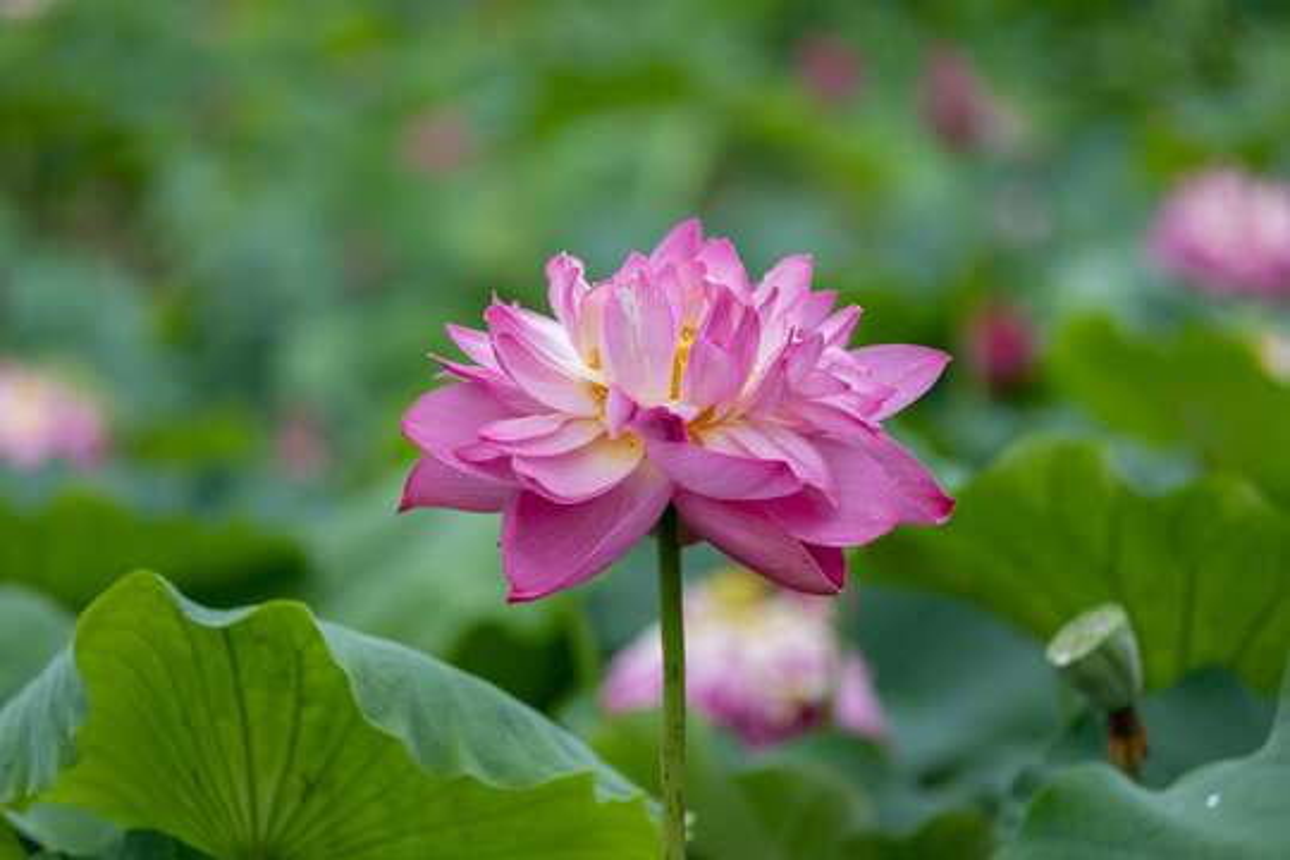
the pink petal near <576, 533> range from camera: 100.3 cm
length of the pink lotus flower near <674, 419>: 21.1 cm
